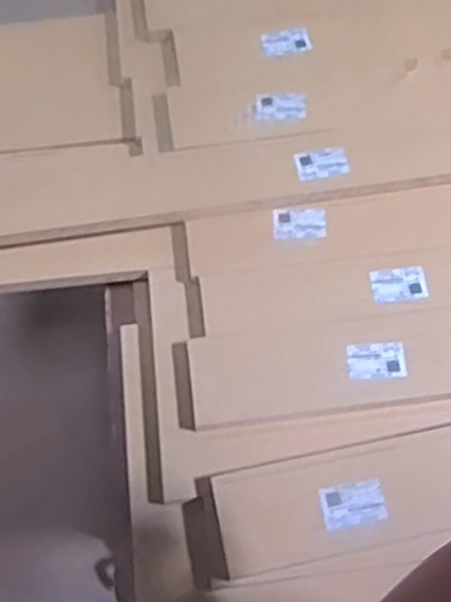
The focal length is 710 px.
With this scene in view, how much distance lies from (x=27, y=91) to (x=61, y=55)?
67mm

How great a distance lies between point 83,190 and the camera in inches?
33.57

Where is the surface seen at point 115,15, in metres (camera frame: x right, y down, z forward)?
(-0.138, -0.363, 0.987)

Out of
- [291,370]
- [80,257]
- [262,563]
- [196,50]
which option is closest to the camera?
[262,563]

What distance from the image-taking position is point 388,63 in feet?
2.97

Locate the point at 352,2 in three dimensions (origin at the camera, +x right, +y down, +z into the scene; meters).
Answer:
(0.166, -0.378, 0.953)

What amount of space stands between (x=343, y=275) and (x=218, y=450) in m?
0.24

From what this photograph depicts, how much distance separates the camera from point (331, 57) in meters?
0.91

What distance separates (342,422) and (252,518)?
0.430ft

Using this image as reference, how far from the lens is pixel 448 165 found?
83.6 cm

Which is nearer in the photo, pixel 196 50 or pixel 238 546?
pixel 238 546

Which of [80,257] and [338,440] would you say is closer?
[338,440]

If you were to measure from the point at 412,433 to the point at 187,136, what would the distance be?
437 millimetres

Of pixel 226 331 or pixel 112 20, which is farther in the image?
pixel 112 20

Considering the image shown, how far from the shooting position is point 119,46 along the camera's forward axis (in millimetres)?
954

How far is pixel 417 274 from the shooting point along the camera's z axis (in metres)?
0.77

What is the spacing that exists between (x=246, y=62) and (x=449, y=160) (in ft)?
0.91

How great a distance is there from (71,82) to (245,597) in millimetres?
665

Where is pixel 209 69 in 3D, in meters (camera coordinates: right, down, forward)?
(-0.016, -0.279, 0.914)

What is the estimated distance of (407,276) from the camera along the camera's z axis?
0.77m

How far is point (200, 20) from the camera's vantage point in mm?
948

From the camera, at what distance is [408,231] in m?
0.80

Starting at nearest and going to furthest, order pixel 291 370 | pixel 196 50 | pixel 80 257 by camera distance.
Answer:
pixel 291 370
pixel 80 257
pixel 196 50
